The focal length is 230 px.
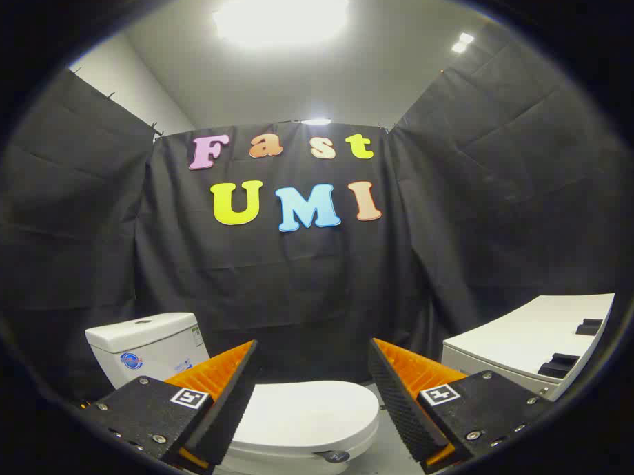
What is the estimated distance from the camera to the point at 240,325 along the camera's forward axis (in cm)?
108.3

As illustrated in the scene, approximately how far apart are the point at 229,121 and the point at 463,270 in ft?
9.752

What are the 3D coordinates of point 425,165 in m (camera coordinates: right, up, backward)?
(0.683, 0.533, -1.250)

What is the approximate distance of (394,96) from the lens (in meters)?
1.948

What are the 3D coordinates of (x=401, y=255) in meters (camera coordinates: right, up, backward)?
(0.522, -0.121, -1.325)

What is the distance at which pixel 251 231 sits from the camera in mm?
1254

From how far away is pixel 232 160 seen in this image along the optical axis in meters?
1.383

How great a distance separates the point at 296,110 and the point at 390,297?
2.434 m

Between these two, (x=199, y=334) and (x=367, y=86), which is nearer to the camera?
(x=199, y=334)

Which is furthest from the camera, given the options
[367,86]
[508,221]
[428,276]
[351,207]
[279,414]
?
[367,86]

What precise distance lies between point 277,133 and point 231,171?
1.679 feet

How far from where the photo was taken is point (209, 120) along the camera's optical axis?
228.4 centimetres

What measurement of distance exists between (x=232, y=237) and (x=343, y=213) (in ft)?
2.264

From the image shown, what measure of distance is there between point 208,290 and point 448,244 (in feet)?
4.277

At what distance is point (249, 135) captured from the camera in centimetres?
148.4

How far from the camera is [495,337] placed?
352mm

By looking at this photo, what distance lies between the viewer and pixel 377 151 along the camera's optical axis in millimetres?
1632

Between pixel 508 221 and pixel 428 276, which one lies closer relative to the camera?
pixel 508 221

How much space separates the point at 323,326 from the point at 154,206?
132.1cm

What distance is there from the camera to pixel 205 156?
52.93 inches

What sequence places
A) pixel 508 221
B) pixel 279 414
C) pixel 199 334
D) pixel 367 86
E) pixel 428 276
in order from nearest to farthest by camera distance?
pixel 279 414, pixel 199 334, pixel 508 221, pixel 428 276, pixel 367 86

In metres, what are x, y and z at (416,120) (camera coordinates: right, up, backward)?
(0.720, 1.000, -1.327)

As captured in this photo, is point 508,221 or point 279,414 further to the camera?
point 508,221
